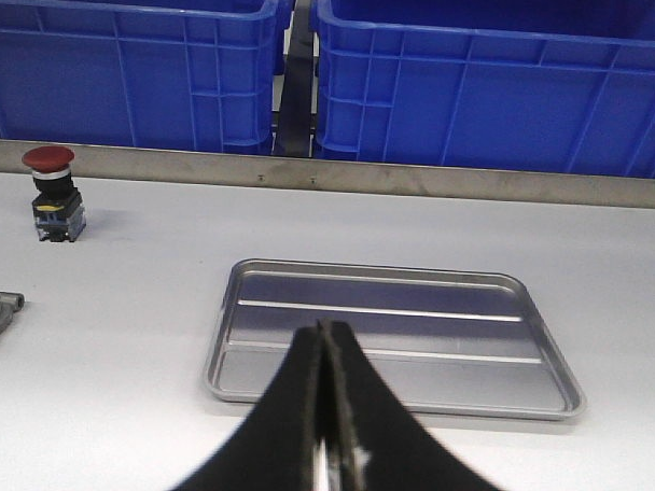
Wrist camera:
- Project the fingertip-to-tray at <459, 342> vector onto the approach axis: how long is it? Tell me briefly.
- 22.6 cm more.
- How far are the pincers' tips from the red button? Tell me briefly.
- 39.4 cm in a straight line.
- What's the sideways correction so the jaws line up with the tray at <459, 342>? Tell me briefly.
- Just about 9.9 cm to the right.
